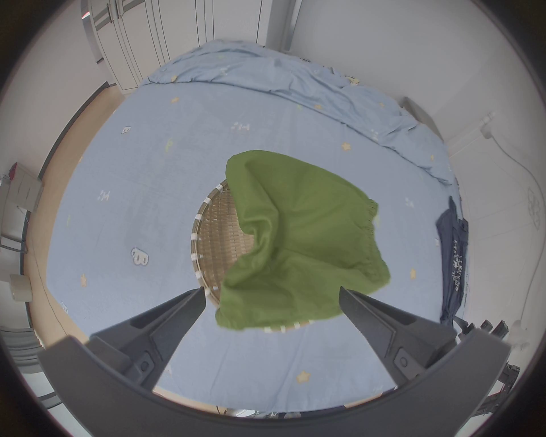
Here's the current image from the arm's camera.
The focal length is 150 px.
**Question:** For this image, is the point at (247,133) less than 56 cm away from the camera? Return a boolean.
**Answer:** True

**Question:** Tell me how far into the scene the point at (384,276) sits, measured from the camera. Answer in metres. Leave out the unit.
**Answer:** 0.20

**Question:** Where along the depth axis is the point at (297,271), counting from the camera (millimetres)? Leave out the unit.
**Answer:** 187

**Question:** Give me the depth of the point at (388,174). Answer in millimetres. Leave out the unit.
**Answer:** 411

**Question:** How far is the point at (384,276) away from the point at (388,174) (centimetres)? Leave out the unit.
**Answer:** 39

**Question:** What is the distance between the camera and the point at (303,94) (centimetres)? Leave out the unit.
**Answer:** 42

